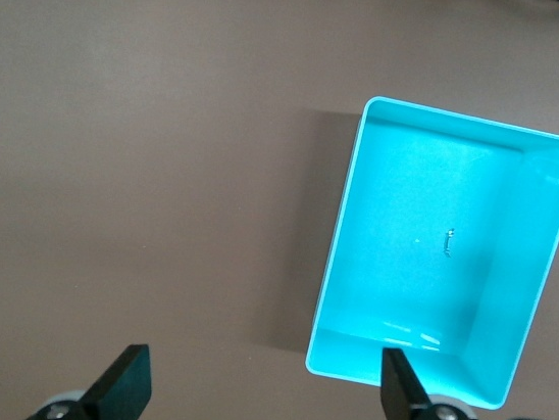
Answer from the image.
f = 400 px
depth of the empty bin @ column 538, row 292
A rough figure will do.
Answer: 17 inches
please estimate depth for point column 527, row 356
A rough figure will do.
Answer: 21 inches
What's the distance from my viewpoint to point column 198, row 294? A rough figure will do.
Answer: 22 inches
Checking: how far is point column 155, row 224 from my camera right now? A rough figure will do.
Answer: 22 inches
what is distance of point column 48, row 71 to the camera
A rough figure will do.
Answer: 21 inches
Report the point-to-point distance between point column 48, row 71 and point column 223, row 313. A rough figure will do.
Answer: 16 inches
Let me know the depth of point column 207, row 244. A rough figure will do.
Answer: 22 inches
